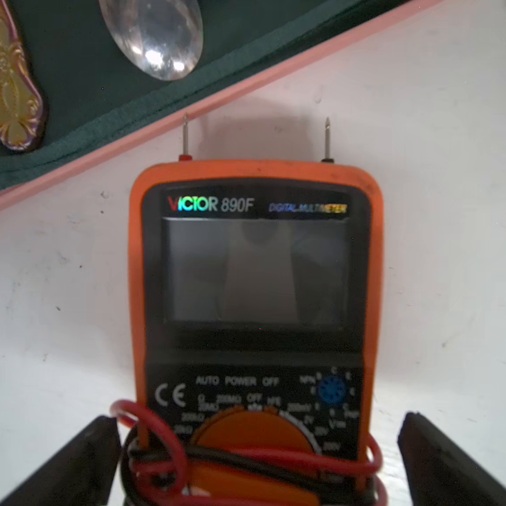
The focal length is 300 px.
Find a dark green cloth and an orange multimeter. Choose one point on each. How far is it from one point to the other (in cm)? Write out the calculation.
Dark green cloth: pixel (104, 98), depth ~ 12.9 cm
Orange multimeter: pixel (257, 238), depth ~ 8.7 cm
Gap across the image ~ 9.0 cm
Depth gap = 12.9 - 8.7 = 4.2 cm
Distance = sqrt(gap across the image**2 + depth gap**2) = sqrt(9.0**2 + 4.2**2) = 9.9 cm
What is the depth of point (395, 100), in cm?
13.4
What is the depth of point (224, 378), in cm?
8.7
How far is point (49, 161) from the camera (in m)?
0.129
